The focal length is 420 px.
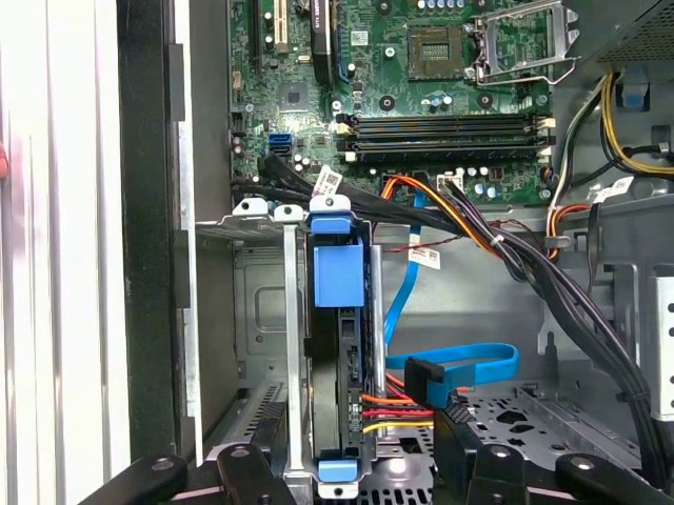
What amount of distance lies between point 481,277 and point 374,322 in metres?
0.18

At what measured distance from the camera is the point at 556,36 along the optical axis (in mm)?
296

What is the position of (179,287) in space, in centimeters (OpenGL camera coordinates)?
(-6.3, -1.2, -16.9)

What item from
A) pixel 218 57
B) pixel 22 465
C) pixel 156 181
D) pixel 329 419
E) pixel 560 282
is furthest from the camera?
pixel 22 465

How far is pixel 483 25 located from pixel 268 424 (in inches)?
12.78

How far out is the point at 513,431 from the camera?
0.867ft

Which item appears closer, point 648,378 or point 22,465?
point 648,378

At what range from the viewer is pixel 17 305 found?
34.3cm

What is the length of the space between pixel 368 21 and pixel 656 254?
254 mm

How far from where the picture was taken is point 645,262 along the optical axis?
226 millimetres

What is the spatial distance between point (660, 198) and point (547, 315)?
0.326 ft

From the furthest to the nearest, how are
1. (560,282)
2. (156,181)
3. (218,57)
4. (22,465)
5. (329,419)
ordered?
(22,465) → (218,57) → (560,282) → (329,419) → (156,181)

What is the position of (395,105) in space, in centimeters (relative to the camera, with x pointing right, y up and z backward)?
(4.6, 11.8, -32.1)

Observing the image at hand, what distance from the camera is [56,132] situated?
34.2 cm

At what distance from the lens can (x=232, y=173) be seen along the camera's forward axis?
317 millimetres

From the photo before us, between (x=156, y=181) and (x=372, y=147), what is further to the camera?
(x=372, y=147)

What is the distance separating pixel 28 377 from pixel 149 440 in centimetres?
25.5

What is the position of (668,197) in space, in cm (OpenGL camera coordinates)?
(16.4, 3.0, -20.3)

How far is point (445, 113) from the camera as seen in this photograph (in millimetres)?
321

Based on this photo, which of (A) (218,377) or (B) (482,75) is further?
(B) (482,75)

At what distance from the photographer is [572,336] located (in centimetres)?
21.7

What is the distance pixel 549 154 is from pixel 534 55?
0.276 ft

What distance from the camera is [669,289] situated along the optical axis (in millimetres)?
173
